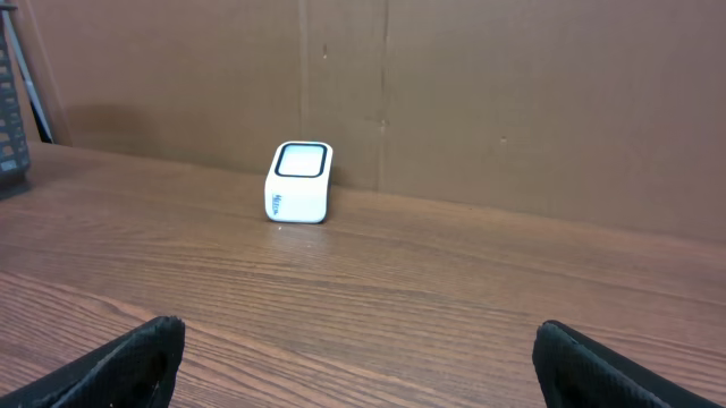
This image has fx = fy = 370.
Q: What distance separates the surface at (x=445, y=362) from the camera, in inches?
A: 12.6 in
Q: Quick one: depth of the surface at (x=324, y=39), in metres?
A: 0.584 m
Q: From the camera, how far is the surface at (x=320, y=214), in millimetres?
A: 532 mm
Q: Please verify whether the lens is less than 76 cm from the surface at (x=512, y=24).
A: Yep
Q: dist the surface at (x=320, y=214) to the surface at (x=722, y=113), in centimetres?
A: 53.9 cm
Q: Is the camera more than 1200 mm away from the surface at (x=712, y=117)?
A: Nope
